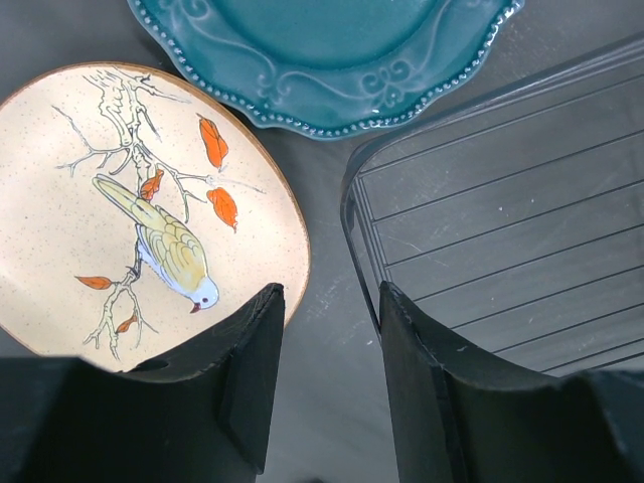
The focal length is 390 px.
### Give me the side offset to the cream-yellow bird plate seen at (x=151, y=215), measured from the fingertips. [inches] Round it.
left by 4 inches

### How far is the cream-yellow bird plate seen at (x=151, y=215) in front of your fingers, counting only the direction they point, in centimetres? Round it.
8 centimetres

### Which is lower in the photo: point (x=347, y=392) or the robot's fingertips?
point (x=347, y=392)

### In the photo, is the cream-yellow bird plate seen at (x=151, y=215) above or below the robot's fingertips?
above

